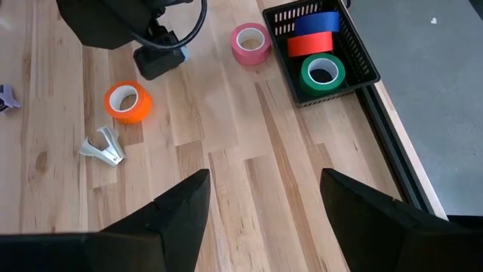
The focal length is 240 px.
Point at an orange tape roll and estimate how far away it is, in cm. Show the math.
Location: (131, 115)
Edges: (112, 87), (144, 119)
Span in pixels = √((144 - 112)² + (119 - 87)²) = 45 px
True span ≈ 6.5 cm
Distance = focal length × true span / span in pixels = 240 × 6.5 / 45 = 34.7 cm
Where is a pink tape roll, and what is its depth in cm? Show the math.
Location: (250, 31)
Edges: (250, 23), (250, 64)
Span in pixels = 64 - 23 = 41 px
True span ≈ 6.6 cm
Distance = focal length × true span / span in pixels = 240 × 6.6 / 41 = 38.6 cm
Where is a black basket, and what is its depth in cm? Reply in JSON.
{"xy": [281, 15], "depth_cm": 36.1}
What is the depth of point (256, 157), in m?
0.34
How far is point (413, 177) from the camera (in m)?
0.30
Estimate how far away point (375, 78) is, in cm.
30.8
